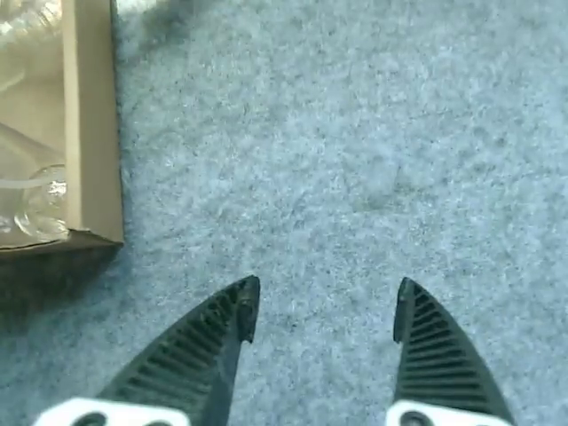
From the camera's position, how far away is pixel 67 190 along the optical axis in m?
0.144

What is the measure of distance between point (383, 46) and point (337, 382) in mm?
158

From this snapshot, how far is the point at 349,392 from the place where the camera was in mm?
170

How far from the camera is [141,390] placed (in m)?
0.081

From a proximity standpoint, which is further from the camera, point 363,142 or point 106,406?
point 363,142

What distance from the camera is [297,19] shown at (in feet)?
0.656

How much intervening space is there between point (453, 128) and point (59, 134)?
0.186m

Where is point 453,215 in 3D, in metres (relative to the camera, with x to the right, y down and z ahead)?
(0.072, 0.001, 0.181)

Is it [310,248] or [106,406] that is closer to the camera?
[106,406]

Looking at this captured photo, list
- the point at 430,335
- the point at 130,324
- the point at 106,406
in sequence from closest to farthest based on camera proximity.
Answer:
1. the point at 106,406
2. the point at 430,335
3. the point at 130,324

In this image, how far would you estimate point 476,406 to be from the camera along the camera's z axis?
0.255 ft

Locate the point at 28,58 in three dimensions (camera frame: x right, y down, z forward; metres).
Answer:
(-0.131, -0.077, 0.197)

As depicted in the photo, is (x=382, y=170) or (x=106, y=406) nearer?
(x=106, y=406)

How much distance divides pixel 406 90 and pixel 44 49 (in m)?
0.179

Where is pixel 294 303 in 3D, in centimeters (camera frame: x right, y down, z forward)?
(0.0, 3.9, 17.6)

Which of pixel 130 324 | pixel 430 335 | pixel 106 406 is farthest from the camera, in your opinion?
pixel 130 324

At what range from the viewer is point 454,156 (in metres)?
0.186

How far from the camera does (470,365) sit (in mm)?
89

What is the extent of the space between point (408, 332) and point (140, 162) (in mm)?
144

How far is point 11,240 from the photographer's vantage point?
0.596 ft

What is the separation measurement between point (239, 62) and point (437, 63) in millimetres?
96

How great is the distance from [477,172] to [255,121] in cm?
10.6

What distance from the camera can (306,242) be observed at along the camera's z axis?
18.0 cm
